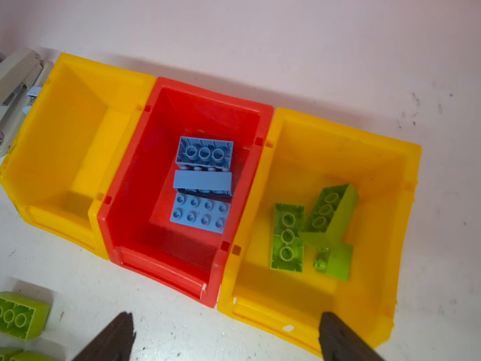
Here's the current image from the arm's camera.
<question>Measured from the gripper's fingertips, which is closer: the containers near x=73, y=137 or the yellow bin near x=347, y=132? Format: JSON</question>
<answer>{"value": "yellow bin"}</answer>
<question>Judging by the photo, is the yellow bin near x=347, y=132 more to the left or more to the right than the red bin near x=213, y=94? Format: JSON</question>
<answer>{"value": "right"}</answer>
<question>With a forward move of 10 centimeters, do the fingertips end up beyond where they'd be level with the red bin near x=213, y=94? Format: JSON</question>
<answer>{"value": false}</answer>
